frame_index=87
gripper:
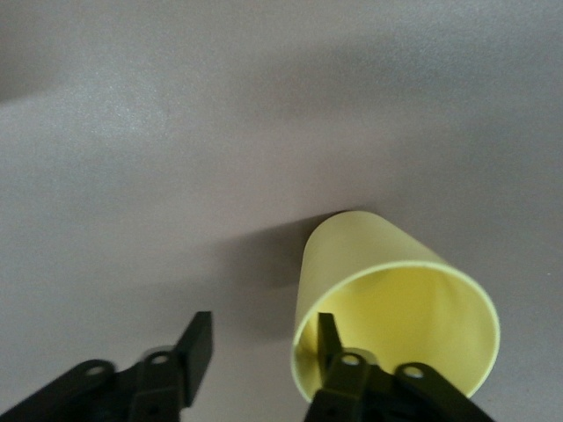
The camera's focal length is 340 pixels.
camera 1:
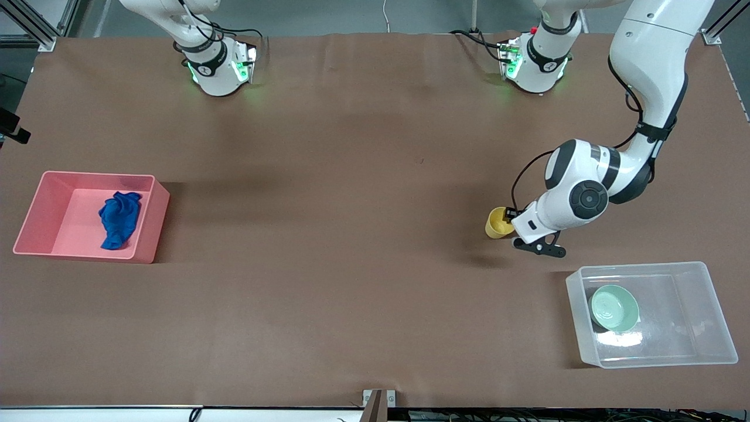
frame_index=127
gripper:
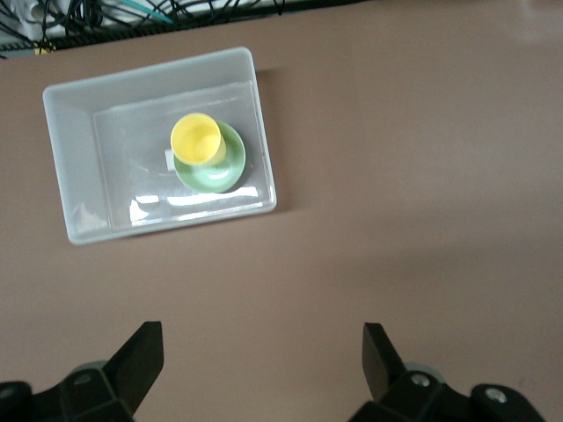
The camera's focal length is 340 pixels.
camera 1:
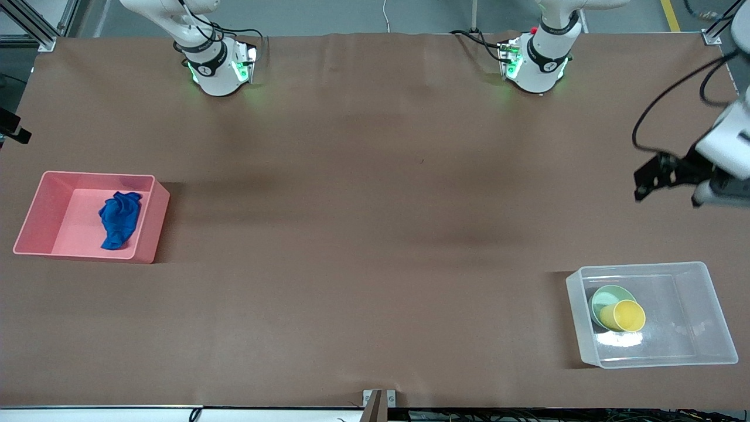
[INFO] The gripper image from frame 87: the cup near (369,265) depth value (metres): 0.11
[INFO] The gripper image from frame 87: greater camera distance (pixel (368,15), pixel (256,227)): pixel (256,227)
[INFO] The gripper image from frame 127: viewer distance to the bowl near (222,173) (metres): 0.59
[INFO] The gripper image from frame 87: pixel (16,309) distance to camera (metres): 0.20
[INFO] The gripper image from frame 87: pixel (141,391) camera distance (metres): 0.09
